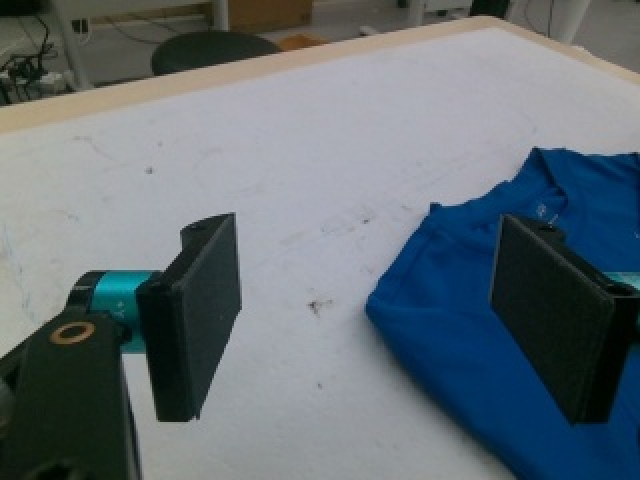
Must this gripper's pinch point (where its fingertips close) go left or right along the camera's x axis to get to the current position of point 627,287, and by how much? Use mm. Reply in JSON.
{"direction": "right", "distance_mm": 41}

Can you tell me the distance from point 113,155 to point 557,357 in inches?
12.03

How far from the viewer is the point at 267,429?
18.0 cm

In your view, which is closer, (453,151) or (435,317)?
(435,317)

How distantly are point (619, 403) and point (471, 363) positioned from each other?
0.071m

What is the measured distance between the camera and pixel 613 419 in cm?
18.9

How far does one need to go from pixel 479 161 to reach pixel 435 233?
11.5cm

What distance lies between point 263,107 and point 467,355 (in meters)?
0.267

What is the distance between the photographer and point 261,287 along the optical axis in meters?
0.233

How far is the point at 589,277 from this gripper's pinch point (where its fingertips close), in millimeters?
50

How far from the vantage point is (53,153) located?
0.302 meters

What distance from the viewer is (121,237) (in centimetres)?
25.1

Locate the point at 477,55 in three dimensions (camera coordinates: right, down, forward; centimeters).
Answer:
(18.6, -21.9, 50.9)

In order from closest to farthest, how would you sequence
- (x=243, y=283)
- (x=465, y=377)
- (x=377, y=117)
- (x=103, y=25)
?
(x=465, y=377)
(x=243, y=283)
(x=377, y=117)
(x=103, y=25)

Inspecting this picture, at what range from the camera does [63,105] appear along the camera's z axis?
34.9 centimetres

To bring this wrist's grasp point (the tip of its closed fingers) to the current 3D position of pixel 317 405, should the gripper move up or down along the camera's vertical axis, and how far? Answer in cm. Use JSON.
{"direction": "down", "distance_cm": 7.0}

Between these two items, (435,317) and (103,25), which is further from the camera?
(103,25)

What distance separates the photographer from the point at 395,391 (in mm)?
197

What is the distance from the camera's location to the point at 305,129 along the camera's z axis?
0.353 metres

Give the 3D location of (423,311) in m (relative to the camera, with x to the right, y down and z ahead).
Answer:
(0.051, 0.035, 0.213)

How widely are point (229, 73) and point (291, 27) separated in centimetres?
200.6

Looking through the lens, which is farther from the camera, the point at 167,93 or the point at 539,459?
the point at 167,93

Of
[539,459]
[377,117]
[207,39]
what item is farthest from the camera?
[207,39]

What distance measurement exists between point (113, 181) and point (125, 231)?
51 millimetres

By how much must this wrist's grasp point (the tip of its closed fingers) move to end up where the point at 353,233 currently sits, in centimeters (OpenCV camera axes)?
(0.9, -0.6, 15.8)

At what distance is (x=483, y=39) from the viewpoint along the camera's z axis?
549 millimetres

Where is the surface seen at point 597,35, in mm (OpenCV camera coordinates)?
(1666, -1233, 2557)
